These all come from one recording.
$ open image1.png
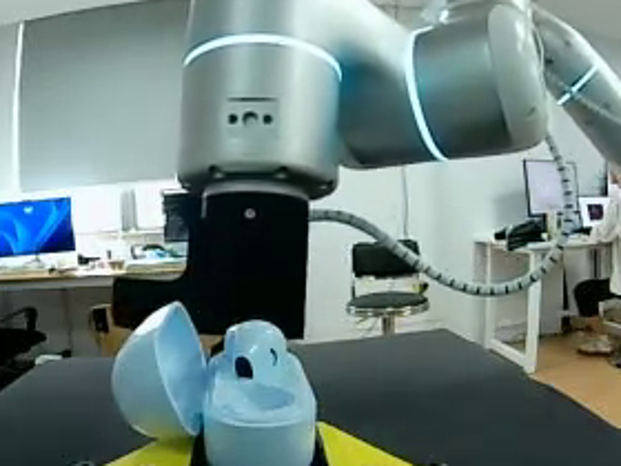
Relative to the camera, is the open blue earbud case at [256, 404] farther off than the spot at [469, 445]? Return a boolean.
false
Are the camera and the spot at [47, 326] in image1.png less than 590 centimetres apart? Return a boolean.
true
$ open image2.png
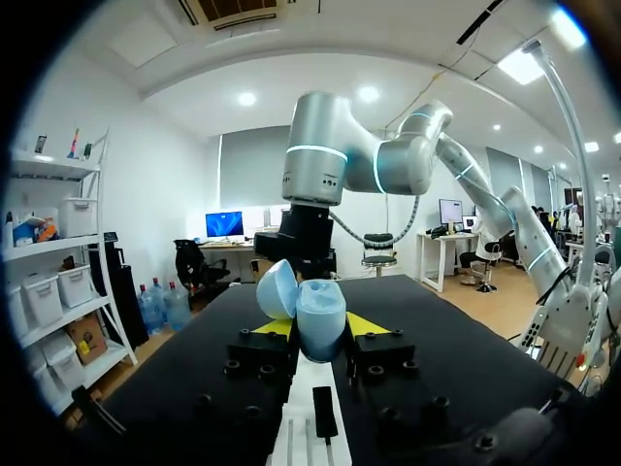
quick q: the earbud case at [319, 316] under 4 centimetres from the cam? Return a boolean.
false
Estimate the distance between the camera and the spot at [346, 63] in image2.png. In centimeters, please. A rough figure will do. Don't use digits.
one hundred forty-four centimetres
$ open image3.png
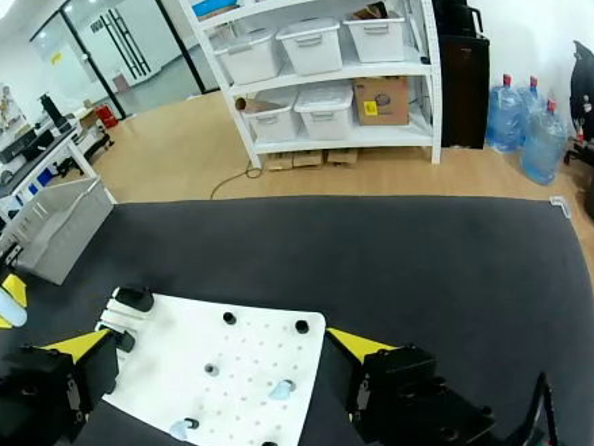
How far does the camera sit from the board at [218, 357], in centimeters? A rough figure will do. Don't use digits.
twenty-six centimetres
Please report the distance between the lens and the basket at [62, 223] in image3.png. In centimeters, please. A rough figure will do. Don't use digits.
thirty-nine centimetres
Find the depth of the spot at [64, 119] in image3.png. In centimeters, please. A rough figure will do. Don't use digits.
two hundred forty centimetres
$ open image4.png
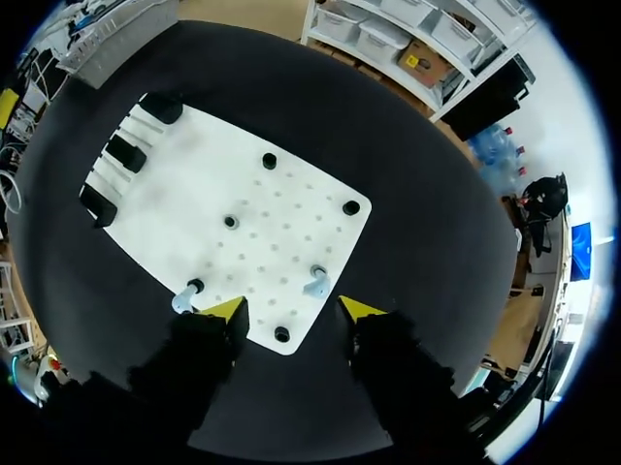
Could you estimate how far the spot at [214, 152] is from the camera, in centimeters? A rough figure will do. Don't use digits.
seventeen centimetres
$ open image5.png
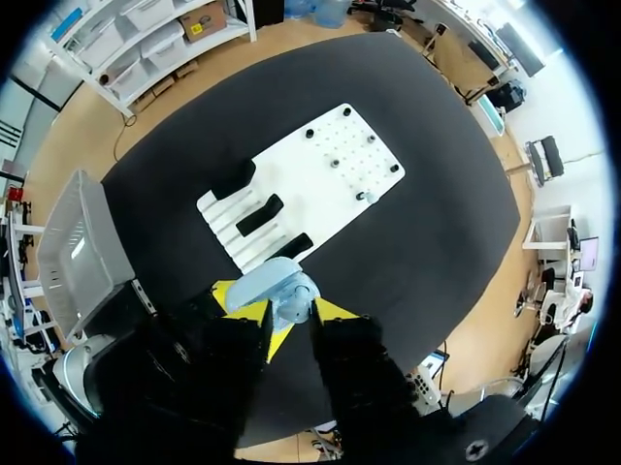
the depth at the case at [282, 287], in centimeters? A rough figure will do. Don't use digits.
ten centimetres
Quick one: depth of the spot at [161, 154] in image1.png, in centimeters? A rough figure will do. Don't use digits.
two hundred seventy-five centimetres
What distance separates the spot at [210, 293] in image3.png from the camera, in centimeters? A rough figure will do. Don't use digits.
thirty-three centimetres
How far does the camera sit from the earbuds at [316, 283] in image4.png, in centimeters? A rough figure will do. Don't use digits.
thirteen centimetres
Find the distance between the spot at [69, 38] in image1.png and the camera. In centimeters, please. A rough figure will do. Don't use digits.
two hundred sixty-six centimetres
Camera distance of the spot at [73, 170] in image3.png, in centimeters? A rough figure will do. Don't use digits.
two hundred eighty-one centimetres
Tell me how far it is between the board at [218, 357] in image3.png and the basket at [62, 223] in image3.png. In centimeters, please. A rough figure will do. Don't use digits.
thirty-nine centimetres
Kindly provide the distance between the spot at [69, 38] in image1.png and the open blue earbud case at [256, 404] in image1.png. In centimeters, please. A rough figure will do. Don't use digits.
three hundred thirty-one centimetres
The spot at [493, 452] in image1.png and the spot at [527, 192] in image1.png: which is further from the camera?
the spot at [527, 192] in image1.png
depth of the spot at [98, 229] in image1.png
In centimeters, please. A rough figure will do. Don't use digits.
two hundred seventy centimetres
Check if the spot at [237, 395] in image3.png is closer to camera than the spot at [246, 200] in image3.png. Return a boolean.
true
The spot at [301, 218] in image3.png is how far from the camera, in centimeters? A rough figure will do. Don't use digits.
thirty-eight centimetres
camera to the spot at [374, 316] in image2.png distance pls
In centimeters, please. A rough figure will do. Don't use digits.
forty-four centimetres
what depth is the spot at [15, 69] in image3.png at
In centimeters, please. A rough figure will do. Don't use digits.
two hundred twenty-nine centimetres
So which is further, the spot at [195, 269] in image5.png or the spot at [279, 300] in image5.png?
the spot at [195, 269] in image5.png
